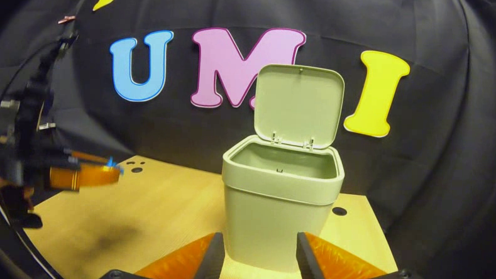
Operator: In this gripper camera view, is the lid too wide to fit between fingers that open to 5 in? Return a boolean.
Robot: true
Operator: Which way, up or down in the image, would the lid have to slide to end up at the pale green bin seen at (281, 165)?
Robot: down
